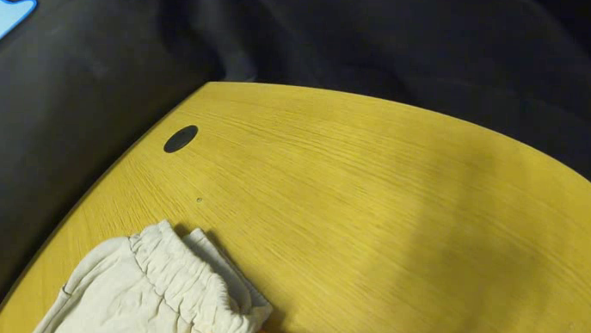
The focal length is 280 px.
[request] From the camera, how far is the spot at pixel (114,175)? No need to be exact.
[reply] around 388 millimetres
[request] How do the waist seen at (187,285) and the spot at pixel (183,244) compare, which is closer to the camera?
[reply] the waist seen at (187,285)
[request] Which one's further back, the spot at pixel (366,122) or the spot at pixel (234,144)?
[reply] the spot at pixel (234,144)
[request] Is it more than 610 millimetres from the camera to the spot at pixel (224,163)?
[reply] no
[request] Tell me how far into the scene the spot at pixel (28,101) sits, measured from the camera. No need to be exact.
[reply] around 276 millimetres
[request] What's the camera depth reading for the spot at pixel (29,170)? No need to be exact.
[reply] around 305 millimetres
